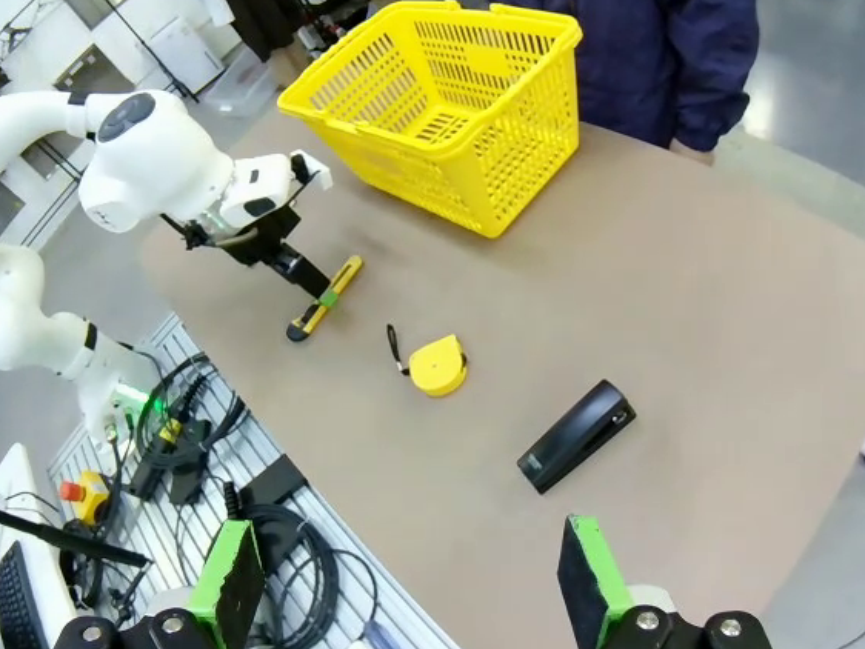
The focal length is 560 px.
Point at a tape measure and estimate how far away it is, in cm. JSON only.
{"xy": [437, 366], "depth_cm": 59.3}
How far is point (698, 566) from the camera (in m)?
0.409
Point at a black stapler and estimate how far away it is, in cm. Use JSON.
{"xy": [602, 412], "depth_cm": 46.5}
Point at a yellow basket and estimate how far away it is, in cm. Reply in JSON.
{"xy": [444, 103], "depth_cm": 83.1}
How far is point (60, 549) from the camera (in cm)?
93.7
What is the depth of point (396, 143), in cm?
54.3
